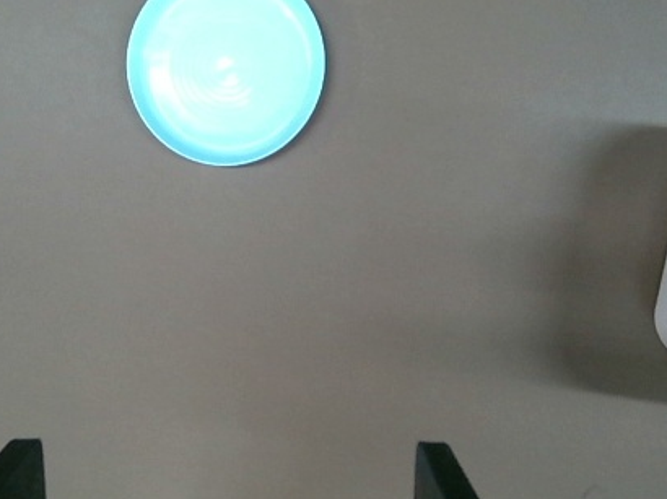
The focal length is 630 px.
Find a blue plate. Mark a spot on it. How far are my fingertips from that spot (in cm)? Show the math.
Where the fingertips would meet: pixel (229, 477), depth ≈ 16.4 cm
Blue plate: pixel (225, 54), depth ≈ 59.2 cm
Forward = object depth - fingertip depth = 59.2 - 16.4 = 42.8 cm
Right of the fingertips ≈ -3.1 cm
Down from the fingertips ≈ -23.6 cm
Total distance = sqrt(forward^2 + right^2 + down^2) = sqrt(42.8^2 + (-3.1)^2 + (-23.6)^2) = 49.0 cm
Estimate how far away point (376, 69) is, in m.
0.587
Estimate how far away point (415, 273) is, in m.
0.608
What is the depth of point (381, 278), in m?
0.612
